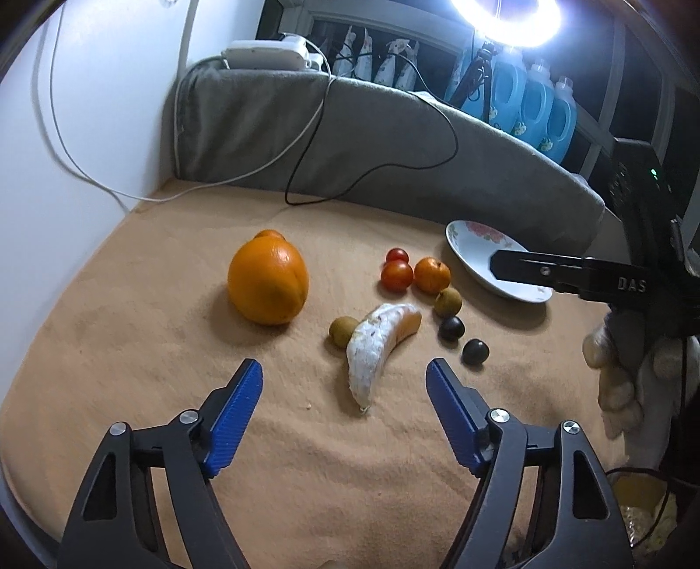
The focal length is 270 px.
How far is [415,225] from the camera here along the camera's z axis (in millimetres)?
392

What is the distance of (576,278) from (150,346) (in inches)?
10.58

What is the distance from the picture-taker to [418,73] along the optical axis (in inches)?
23.73

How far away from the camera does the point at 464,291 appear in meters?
0.294

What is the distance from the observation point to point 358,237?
0.329 metres

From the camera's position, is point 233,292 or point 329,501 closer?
point 329,501

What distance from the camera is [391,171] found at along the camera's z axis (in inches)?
14.47

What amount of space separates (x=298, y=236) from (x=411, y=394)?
21.2 cm

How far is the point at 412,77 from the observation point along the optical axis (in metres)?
0.613

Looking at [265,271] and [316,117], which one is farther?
[316,117]

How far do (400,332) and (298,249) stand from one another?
14.7cm

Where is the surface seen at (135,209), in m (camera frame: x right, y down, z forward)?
(-0.291, -0.113, 0.276)

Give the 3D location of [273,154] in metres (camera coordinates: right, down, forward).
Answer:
(-0.106, -0.202, 0.351)

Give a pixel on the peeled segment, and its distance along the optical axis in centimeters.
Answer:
(379, 345), 16.8 centimeters

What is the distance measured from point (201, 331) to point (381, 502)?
0.170 metres

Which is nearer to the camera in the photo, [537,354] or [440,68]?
[537,354]

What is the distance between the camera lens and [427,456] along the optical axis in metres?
0.146

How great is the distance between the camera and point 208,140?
1.051ft
